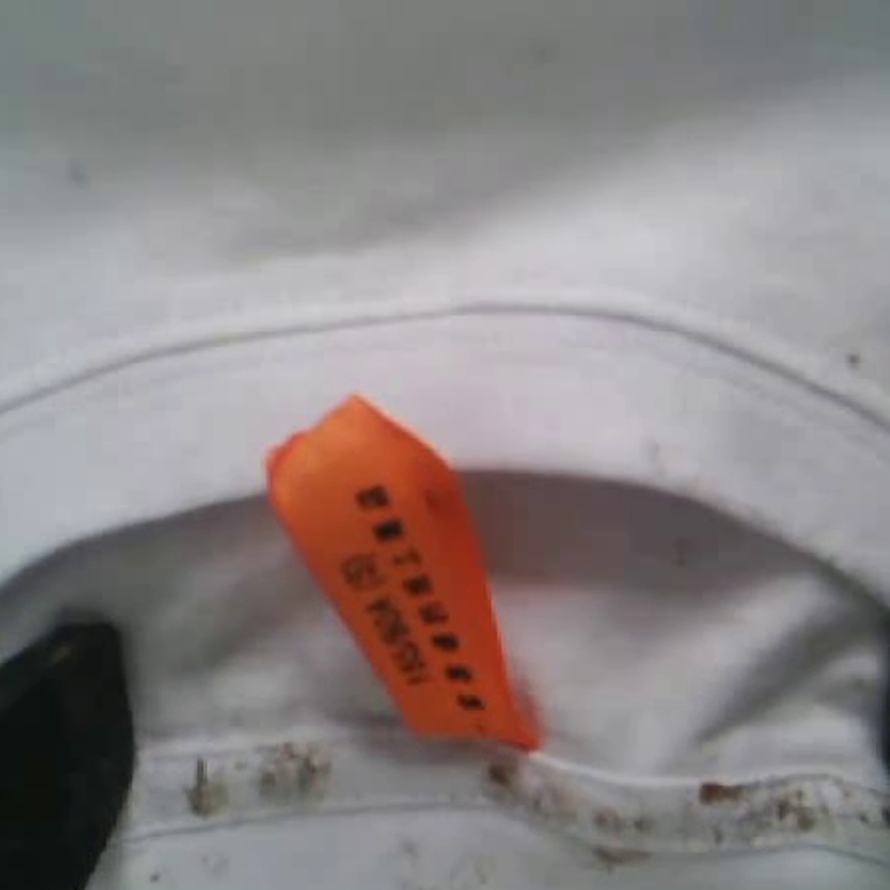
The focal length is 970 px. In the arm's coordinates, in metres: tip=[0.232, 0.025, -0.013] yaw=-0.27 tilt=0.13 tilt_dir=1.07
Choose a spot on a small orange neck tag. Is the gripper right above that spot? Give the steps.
Small orange neck tag: at (403, 583)
Going straight down, the gripper lands at: (507, 688)
Offset right in the image ≈ -0.012 m
Offset up in the image ≈ 0.016 m
Image right, in the arm's axes = (cos(yaw), sin(yaw)) = (cos(-0.27), sin(-0.27)) = (0.964, -0.267)
Image up, in the arm's axes = (-sin(yaw), cos(yaw)) = (0.267, 0.964)
Move = offset right × image right + offset up × image up = -0.012 × (0.964, -0.267) + 0.016 × (0.267, 0.964) = (-0.007, 0.019) m
Goal = tip + move = (0.232, 0.025) + (-0.007, 0.019) = (0.225, 0.044) m
Distance to move = √((-0.007)² + 0.019²) = 0.02025 m
Lined up (within 0.02 m)? 0.02025 ≥ 0.02, so no
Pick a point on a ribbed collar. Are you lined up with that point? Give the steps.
Ribbed collar: at (518, 375)
Going straight down, the gripper lands at: (507, 688)
Offset right in the image ≈ 0.001 m
Offset up in the image ≈ 0.039 m
Image right, in the arm's axes = (cos(yaw), sin(yaw)) = (cos(-0.27), sin(-0.27)) = (0.964, -0.267)
Image up, in the arm's axes = (-sin(yaw), cos(yaw)) = (0.267, 0.964)
Move = offset right × image right + offset up × image up = 0.001 × (0.964, -0.267) + 0.039 × (0.267, 0.964) = (0.011, 0.037) m
Goal = tip + move = (0.232, 0.025) + (0.011, 0.037) = (0.243, 0.062) m
Distance to move = √(0.011² + 0.037²) = 0.039 m
Lined up (within 0.02 m)? 0.039 ≥ 0.02, so no
